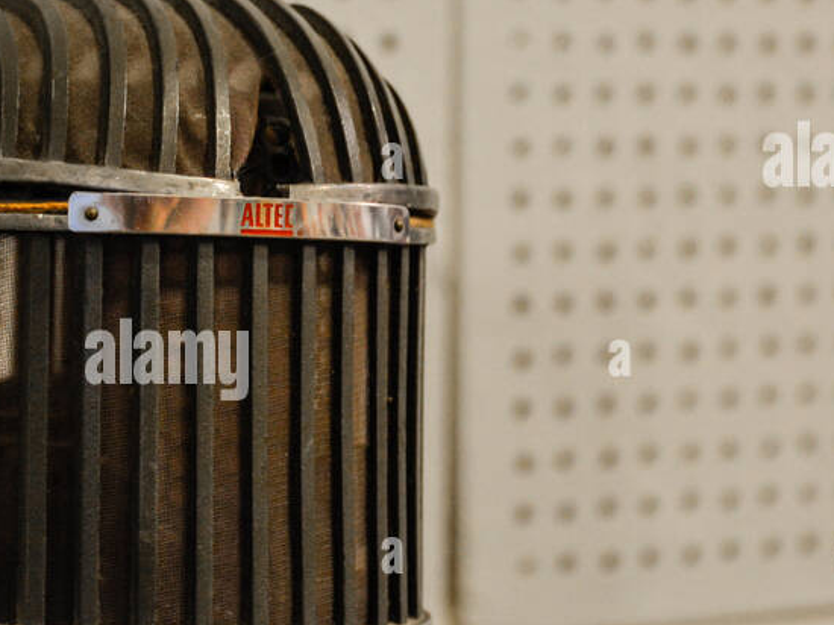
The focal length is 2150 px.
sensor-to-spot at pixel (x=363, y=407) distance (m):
0.450
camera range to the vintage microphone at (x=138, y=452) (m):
0.429
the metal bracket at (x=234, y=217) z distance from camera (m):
0.427
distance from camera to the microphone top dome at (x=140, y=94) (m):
0.433
